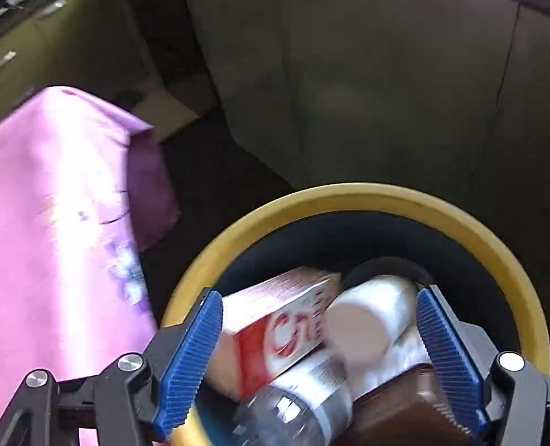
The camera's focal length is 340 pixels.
Tell me which of the brown container located at (406, 421) and pixel (268, 70) sits nearer to the lens.
[1] pixel (268, 70)
[2] the brown container located at (406, 421)
2
Range to the red-and-white carton located at (279, 331)?
[1] 20.9 centimeters
[2] 14.6 centimeters
1
Give the 3D distance separating the red-and-white carton located at (279, 331) and the white cup located at (367, 320).
[1] 10.5 centimeters
[2] 19.9 centimeters
[3] 5.5 centimeters
[4] 2.9 centimeters
3
Tell me how far into the scene the white cup located at (367, 320) sits, measured from the camera.
[1] 20.1 centimeters
[2] 30.0 centimeters
[3] 44.8 centimeters
1
Farther one, pixel (148, 136) or pixel (539, 13)?
[1] pixel (539, 13)
[2] pixel (148, 136)
2
